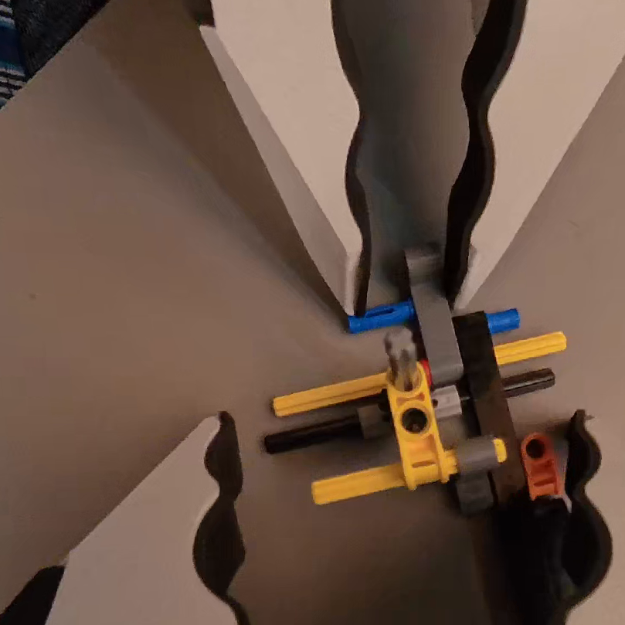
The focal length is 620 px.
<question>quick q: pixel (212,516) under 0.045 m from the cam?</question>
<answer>No</answer>
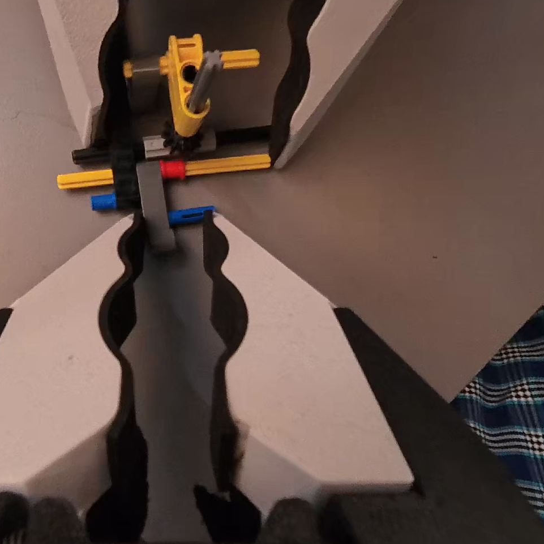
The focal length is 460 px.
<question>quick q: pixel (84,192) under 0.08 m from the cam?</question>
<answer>No</answer>
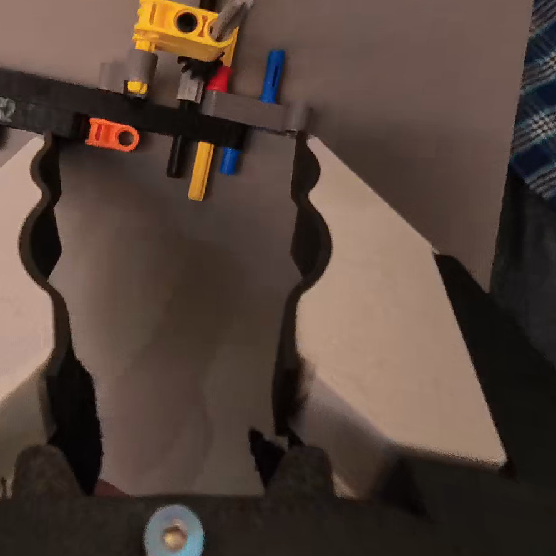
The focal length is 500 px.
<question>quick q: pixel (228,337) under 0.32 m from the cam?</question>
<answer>Yes</answer>
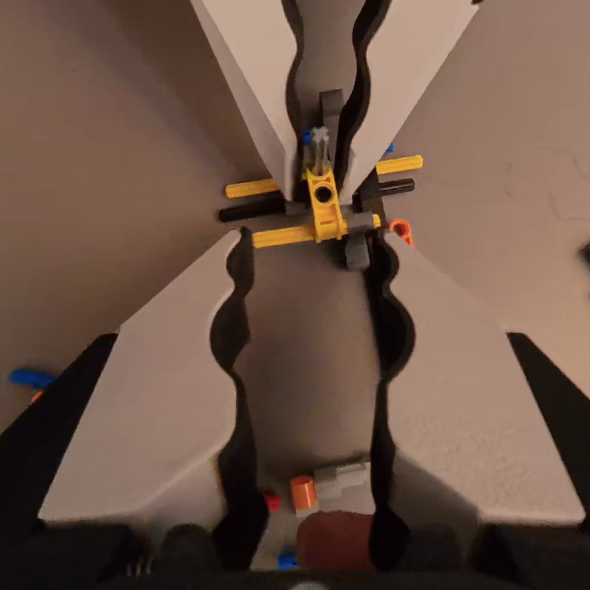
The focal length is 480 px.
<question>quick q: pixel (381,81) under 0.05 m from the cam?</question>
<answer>No</answer>
